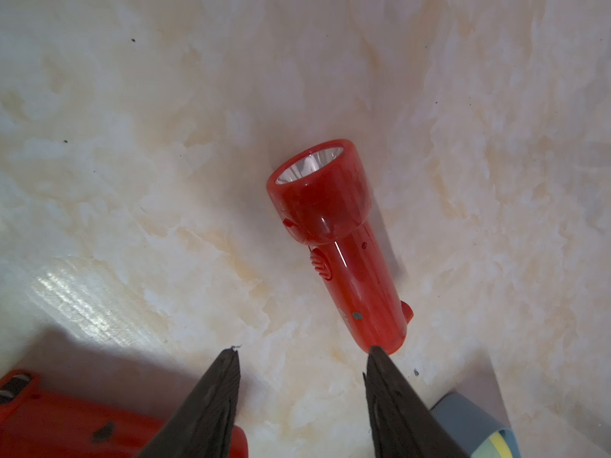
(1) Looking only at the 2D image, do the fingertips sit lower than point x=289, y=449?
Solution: No.
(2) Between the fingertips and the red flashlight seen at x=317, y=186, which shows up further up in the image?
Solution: The red flashlight seen at x=317, y=186.
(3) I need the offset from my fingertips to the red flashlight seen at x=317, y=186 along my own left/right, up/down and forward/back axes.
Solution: 0.3 in to the right; 2.1 in up; 1.5 in forward.
